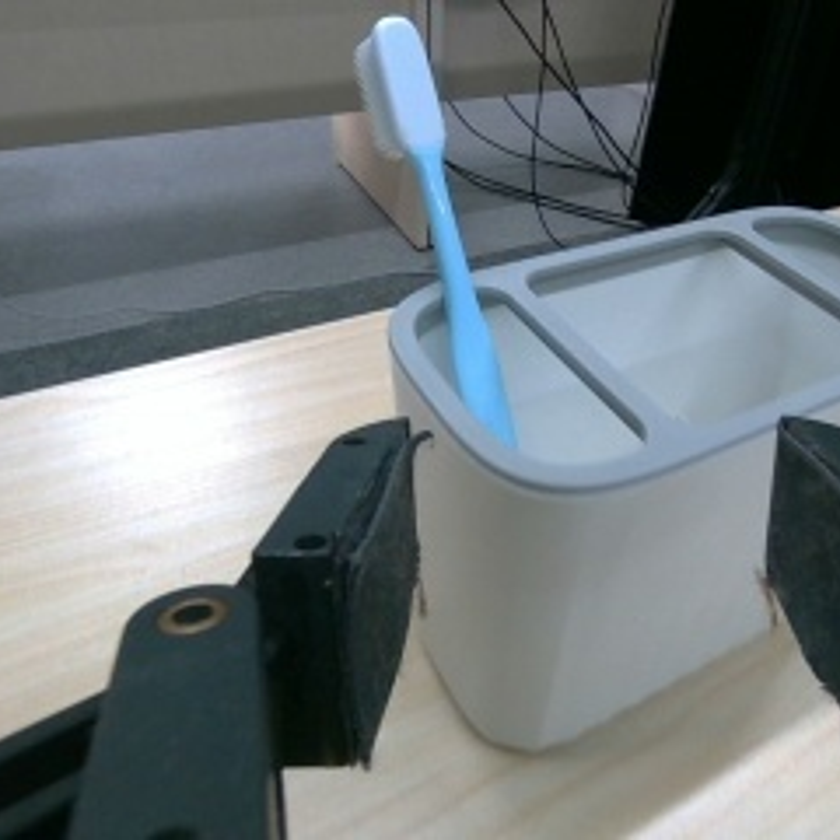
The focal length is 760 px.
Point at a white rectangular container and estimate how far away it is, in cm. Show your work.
Location: (701, 327)
Edges: (650, 231), (744, 640)
Size in pixels = sqrt((744 - 650)**2 + (640 - 231)**2) = 420 px
Actual size ~ 12.5 cm
Distance from the camera = focal length * actual size / size in pixels = 760 * 12.5 / 420 = 22.6 cm
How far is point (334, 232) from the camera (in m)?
1.79
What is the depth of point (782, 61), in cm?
125.1
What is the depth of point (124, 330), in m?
1.45
